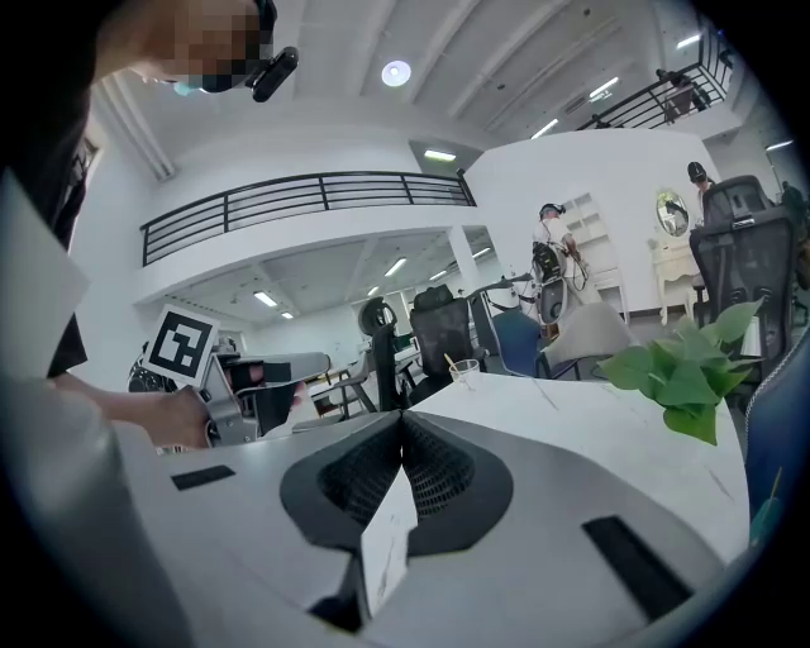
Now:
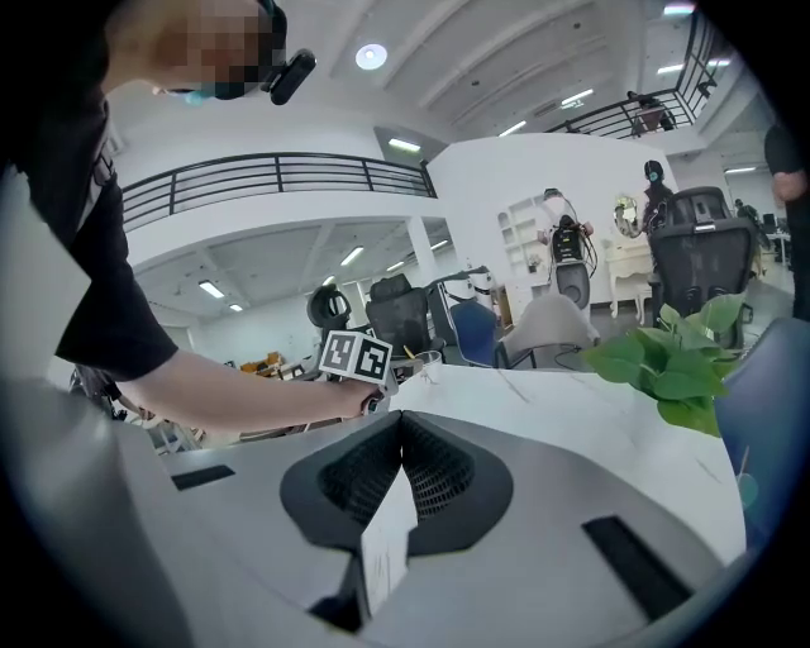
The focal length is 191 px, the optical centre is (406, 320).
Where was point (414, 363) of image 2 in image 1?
[453, 371]
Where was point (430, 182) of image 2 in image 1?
[469, 191]
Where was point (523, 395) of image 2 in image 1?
[554, 404]
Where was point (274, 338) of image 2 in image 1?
[322, 344]
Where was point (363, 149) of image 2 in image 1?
[401, 164]
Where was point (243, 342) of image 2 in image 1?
[293, 346]
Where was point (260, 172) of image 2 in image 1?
[305, 192]
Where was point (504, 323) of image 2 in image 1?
[550, 332]
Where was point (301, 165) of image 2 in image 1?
[344, 183]
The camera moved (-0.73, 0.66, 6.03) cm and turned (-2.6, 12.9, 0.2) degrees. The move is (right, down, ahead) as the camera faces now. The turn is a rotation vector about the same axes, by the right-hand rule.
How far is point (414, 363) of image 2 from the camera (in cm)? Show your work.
Same point in image 1: (453, 371)
Lens distortion: small
Without the rotation = (453, 371) rotated by (2.6, -12.9, -0.2) degrees = (409, 360)
Disparity in x = 409 - 414 = -5 px, too small to triangulate
Estimated depth ~ 36.6 cm
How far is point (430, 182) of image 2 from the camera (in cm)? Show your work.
Same point in image 1: (469, 191)
Lens distortion: too large to triangulate
Estimated depth ~ 344.1 cm
